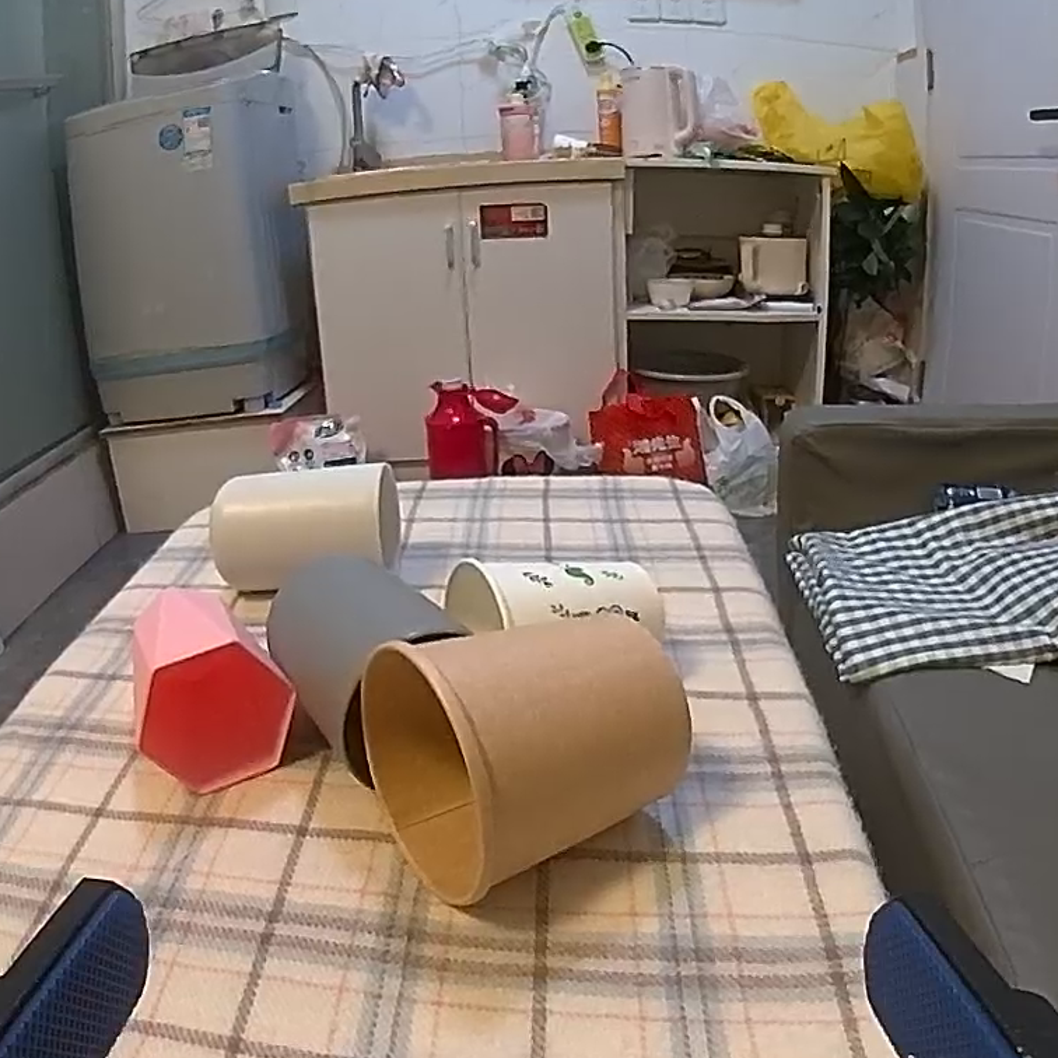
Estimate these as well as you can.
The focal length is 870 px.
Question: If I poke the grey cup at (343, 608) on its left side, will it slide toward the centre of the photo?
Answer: Yes

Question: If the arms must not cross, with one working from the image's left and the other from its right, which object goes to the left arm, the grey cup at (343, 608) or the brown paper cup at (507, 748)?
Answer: The grey cup

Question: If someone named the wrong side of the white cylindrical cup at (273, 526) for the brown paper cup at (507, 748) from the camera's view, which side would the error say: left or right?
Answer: Left

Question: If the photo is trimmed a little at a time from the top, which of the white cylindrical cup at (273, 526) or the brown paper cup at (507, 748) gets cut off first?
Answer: The white cylindrical cup

